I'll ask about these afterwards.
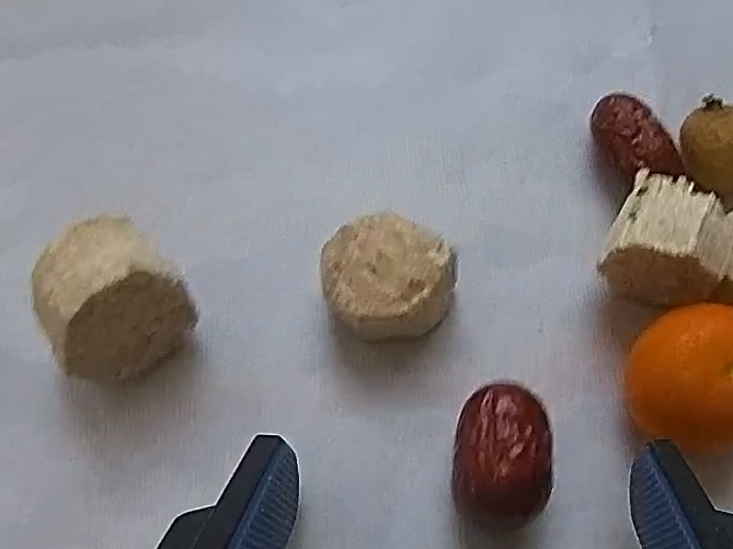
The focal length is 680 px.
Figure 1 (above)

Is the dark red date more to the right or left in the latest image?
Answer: Right.
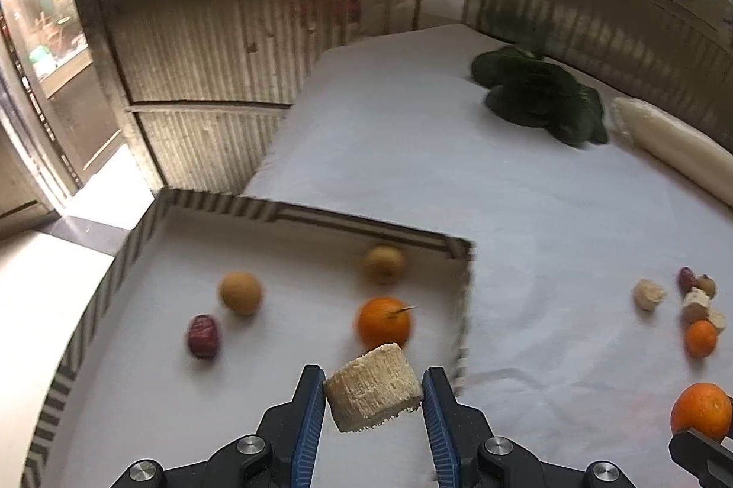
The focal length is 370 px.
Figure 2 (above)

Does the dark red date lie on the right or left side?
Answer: Left.
